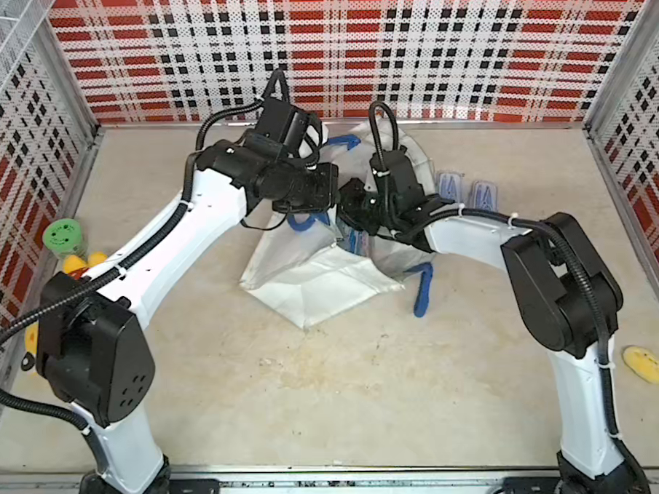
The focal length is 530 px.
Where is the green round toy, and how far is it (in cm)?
(63, 236), 99.5 cm
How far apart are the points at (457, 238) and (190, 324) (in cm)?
50.0
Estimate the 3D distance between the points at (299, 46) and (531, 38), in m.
0.485
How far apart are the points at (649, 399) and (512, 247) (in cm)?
50.9
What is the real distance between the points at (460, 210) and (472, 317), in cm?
31.8
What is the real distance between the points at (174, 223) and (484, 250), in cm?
36.9
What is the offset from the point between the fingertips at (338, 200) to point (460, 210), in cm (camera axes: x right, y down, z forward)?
15.5, 0.7, -13.7
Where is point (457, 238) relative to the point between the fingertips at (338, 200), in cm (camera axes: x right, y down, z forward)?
15.0, 4.3, -14.2
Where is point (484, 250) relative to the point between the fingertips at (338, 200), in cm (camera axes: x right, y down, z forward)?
17.2, 5.3, -18.8
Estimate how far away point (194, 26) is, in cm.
107.9
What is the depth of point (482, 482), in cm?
78.1
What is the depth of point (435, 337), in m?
0.915
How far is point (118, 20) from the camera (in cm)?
106.5
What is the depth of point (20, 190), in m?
1.007
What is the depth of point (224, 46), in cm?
112.1
